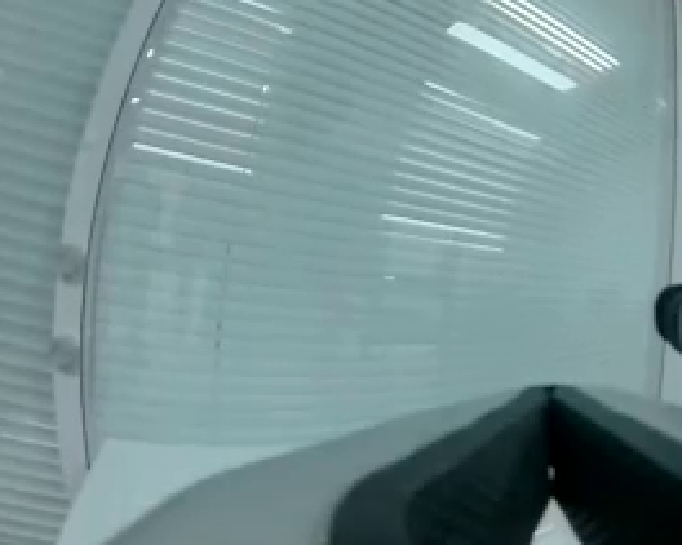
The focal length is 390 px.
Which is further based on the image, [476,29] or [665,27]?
[665,27]

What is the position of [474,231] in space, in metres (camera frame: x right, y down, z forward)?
(0.240, -0.074, 0.698)

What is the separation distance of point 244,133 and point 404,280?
0.34 metres

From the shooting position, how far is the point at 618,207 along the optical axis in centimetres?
79.3

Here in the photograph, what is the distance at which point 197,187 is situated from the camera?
23.21 inches

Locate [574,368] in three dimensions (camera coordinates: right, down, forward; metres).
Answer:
(0.516, 0.247, 0.798)

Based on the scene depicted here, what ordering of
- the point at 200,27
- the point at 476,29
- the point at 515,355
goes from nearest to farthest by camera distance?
the point at 200,27
the point at 476,29
the point at 515,355

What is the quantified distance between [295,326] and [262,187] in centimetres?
21.4

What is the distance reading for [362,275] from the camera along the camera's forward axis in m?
0.66

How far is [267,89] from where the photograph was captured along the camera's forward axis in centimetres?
59.2

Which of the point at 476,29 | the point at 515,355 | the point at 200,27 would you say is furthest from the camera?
the point at 515,355

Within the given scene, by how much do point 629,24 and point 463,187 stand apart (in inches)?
30.53

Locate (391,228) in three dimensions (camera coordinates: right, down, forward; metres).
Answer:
(0.081, -0.073, 0.665)

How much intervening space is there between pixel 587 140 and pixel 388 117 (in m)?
0.50

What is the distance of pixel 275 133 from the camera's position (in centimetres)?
60.4

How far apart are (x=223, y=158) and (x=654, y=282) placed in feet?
3.58

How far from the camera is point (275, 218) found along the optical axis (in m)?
0.62

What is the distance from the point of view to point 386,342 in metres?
0.68

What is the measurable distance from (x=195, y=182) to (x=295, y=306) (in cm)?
23.1

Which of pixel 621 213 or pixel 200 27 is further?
pixel 621 213

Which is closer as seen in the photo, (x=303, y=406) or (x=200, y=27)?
(x=200, y=27)

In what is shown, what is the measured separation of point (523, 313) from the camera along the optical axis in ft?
2.44

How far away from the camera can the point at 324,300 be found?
2.144ft
